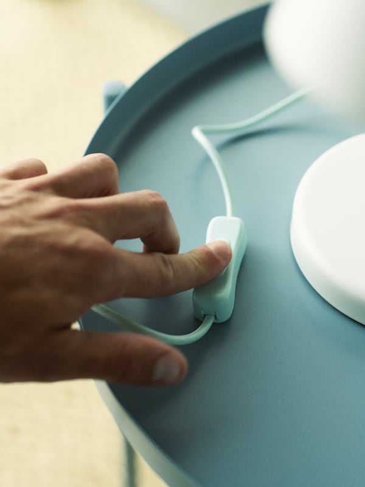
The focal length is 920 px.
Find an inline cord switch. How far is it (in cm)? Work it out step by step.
Pixel: (227, 279)
Edge pixels: (215, 321), (234, 217)
Span in the image = √((234 - 215)² + (321 - 217)²) = 106 px
True span ≈ 5.5 cm
Depth = focal length · true span / span in the image = 920 · 5.5 / 106 = 47.7 cm
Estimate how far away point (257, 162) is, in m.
0.563
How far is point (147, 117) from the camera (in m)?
0.592
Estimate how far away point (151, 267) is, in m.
0.450
